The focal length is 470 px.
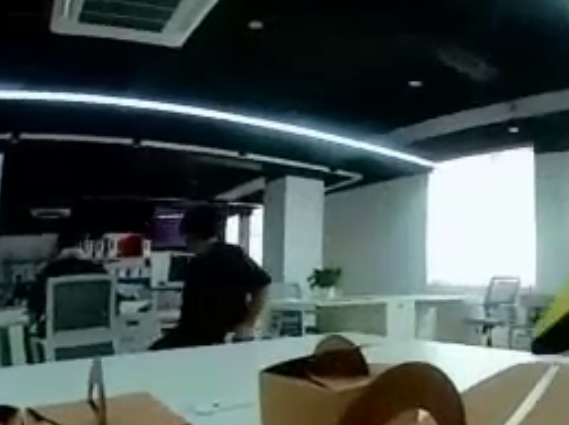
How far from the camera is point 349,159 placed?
5425mm

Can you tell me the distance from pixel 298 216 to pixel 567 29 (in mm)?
3764

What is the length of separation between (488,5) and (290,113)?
2236 mm

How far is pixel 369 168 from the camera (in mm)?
5485

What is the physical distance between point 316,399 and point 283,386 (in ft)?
0.13

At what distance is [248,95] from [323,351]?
3.89 meters

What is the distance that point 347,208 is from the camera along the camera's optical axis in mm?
5887

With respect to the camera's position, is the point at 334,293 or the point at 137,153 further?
the point at 137,153

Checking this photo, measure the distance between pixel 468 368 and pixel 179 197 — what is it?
575.1 cm

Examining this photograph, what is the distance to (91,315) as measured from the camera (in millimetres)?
2416

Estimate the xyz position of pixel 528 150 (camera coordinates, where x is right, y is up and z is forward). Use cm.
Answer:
(241.8, 73.6, 430.2)

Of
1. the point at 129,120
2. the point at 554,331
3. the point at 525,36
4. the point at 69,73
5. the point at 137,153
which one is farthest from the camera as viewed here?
the point at 137,153

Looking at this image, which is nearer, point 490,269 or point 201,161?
point 490,269

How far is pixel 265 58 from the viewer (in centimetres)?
342.8

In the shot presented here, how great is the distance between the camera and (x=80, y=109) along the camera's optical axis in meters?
4.11

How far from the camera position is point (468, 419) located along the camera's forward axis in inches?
7.11

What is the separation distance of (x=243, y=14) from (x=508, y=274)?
135.42 inches

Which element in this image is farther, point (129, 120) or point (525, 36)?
point (129, 120)

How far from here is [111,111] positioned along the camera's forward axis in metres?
4.26

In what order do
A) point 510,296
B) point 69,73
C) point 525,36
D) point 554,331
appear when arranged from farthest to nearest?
point 510,296, point 69,73, point 525,36, point 554,331

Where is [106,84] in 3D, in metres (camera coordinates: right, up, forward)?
(-1.520, 1.111, 3.596)

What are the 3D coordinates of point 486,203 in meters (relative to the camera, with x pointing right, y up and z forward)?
(2.091, 0.144, 4.582)

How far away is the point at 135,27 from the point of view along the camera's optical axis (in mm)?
2545
